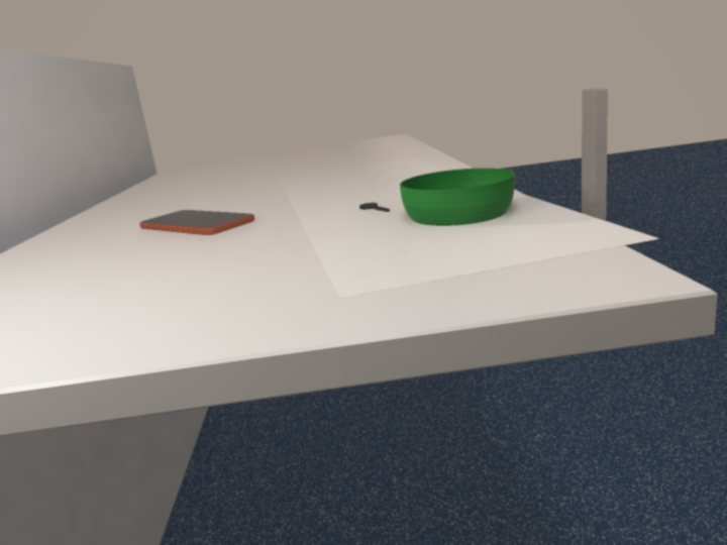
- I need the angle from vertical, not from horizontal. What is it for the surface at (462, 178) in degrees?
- 4 deg
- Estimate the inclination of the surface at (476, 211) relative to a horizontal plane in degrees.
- 73 deg
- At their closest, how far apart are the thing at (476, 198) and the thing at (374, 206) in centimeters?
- 3.0 centimeters
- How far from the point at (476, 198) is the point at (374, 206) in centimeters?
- 16.2 centimeters
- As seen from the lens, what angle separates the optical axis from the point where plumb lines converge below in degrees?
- 72 deg
